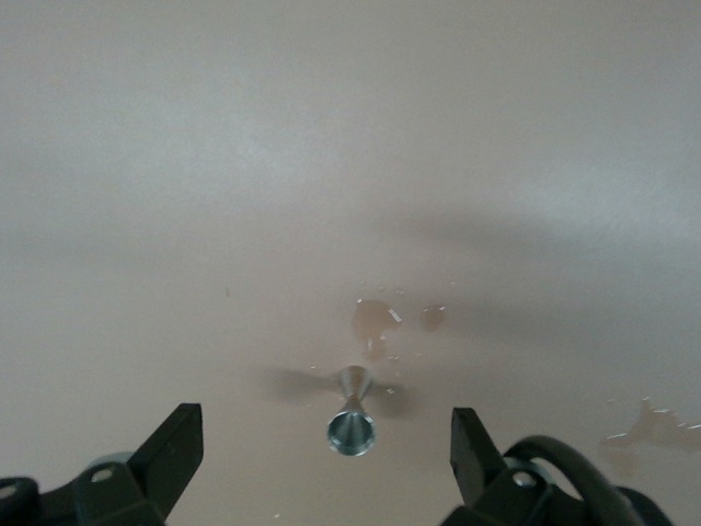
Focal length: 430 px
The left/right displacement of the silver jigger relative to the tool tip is 0.008 meters right.
